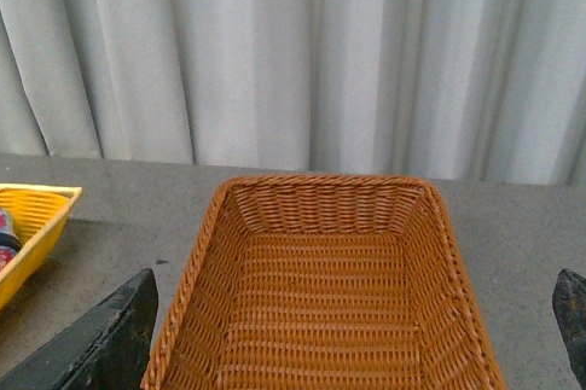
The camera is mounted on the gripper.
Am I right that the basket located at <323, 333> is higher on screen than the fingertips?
no
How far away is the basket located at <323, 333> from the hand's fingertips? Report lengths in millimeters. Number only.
351
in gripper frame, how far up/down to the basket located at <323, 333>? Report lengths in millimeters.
down: 270
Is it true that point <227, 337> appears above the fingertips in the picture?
no
